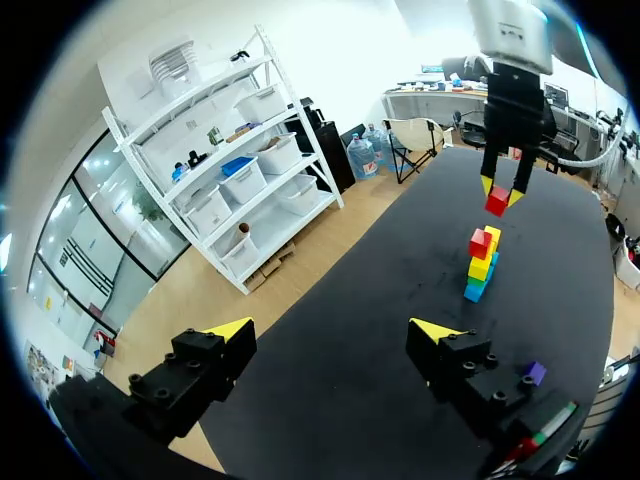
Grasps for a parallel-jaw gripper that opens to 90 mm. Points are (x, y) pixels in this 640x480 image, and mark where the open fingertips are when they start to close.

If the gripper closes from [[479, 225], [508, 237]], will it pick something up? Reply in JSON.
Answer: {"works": false, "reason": "misses"}

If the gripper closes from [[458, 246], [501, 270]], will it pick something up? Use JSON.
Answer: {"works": true}

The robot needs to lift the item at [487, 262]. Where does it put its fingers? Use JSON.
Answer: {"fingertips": [[464, 245], [497, 262]]}

